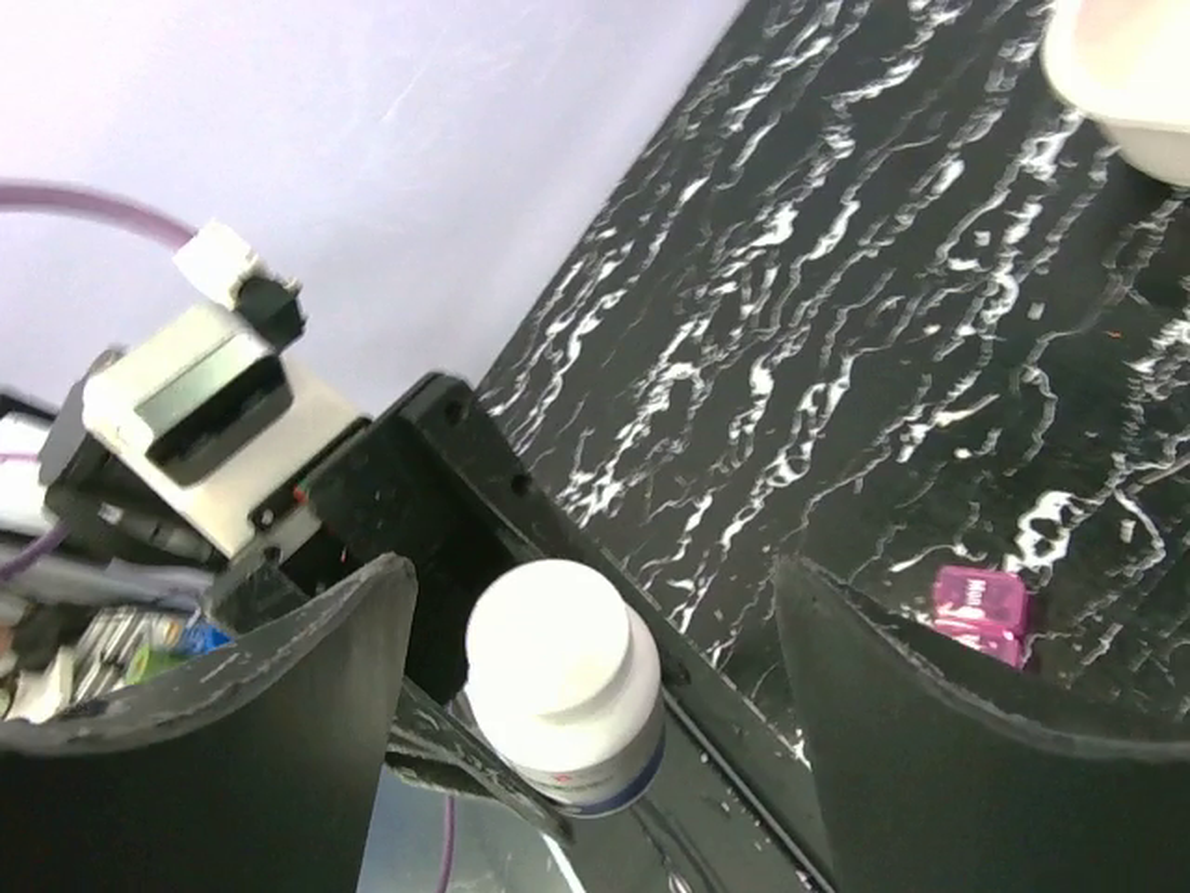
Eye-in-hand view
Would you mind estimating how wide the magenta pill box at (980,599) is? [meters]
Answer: I'd say 0.028 m.
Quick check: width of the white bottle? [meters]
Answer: That'd be about 0.048 m.
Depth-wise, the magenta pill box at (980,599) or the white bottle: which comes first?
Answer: The closer one is the white bottle.
